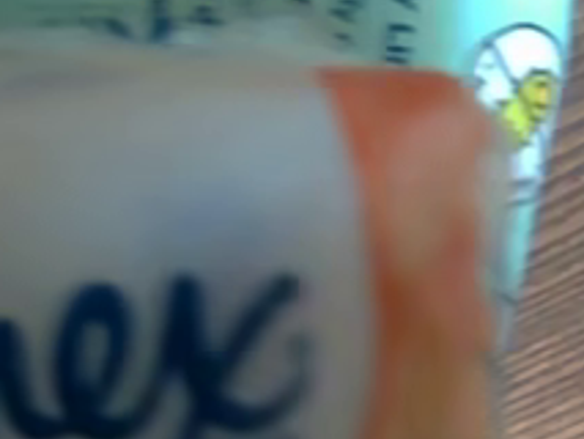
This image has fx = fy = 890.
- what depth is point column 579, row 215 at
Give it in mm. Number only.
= 198
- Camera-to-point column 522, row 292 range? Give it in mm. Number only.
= 199
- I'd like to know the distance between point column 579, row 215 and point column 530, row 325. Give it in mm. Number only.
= 25
